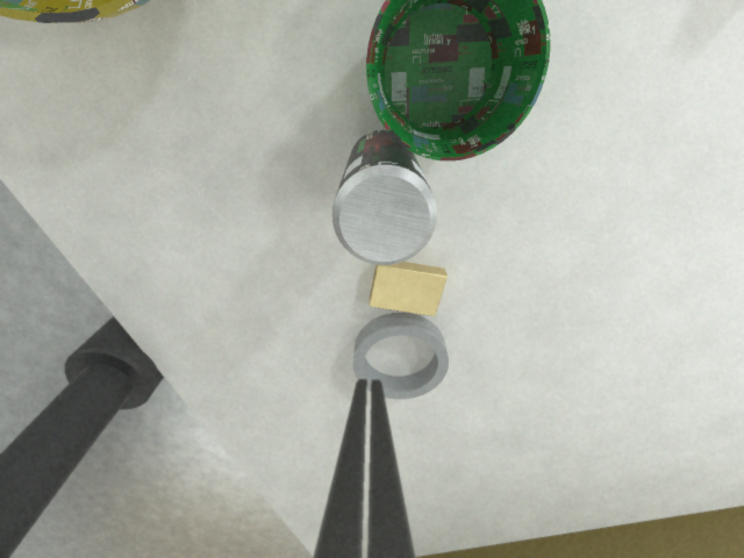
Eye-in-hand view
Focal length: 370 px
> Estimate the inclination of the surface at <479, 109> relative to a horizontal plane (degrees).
79 degrees
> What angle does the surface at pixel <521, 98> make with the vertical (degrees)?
5 degrees
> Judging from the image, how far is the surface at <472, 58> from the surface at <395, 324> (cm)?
22.5 cm
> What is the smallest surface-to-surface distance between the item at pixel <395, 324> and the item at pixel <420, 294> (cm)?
1.1 cm
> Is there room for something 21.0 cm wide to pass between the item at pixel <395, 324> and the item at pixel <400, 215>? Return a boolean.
false
